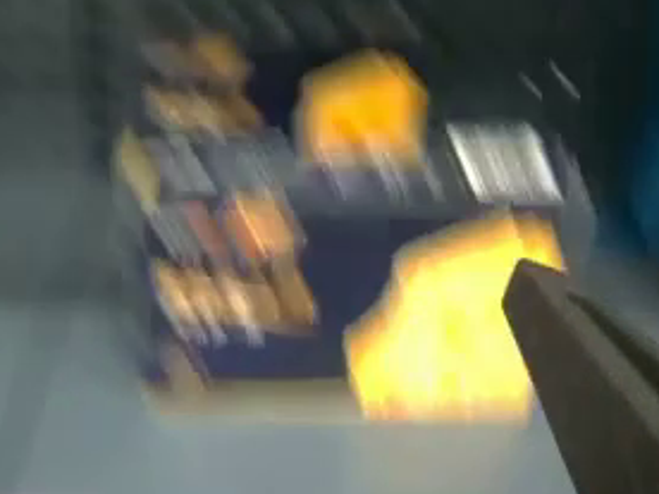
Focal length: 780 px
Please report the distance between the lens and the spot at (359,215). Answer: Approx. 31.6 cm
I need to know which is nearer the camera, the spot at (297,289) or the spot at (46,275). Answer: The spot at (297,289)
i need the depth for the blurred dark blue box near (354,235) Answer: Approx. 31.9 cm
What is the Euclidean distance between the blurred dark blue box near (354,235) and the spot at (543,87)? Answer: Approx. 28.4 cm
How much farther than the spot at (306,256) is the spot at (543,87) from the camera? Answer: Approx. 23.6 cm
